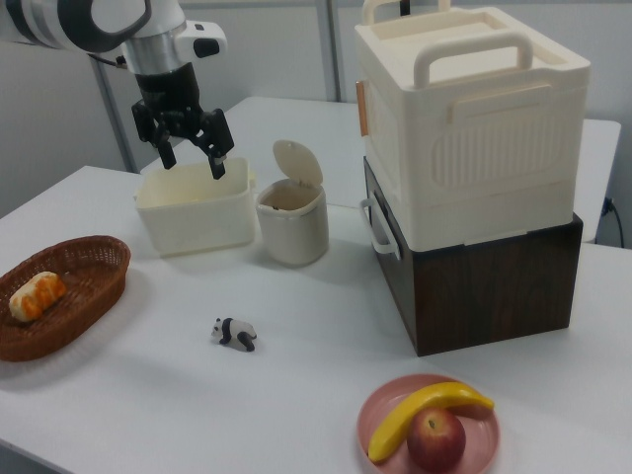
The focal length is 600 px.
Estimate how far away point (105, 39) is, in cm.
64.3
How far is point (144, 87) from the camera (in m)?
0.767
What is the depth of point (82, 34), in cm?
62.8
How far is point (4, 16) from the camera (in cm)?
66.2
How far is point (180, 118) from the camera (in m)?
0.810
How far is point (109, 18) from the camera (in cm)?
63.5
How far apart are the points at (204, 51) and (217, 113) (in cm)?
8.1
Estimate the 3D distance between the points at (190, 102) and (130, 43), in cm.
10.3
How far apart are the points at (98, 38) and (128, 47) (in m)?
0.090
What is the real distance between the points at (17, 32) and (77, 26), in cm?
10.4
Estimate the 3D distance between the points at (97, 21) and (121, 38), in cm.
3.8
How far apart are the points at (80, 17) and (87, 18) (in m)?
0.007
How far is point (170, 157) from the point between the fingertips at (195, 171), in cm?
4.6
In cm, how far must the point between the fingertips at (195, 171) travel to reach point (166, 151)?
5.1
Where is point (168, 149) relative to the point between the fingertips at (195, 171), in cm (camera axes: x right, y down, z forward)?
-4.0, -3.2, 0.3
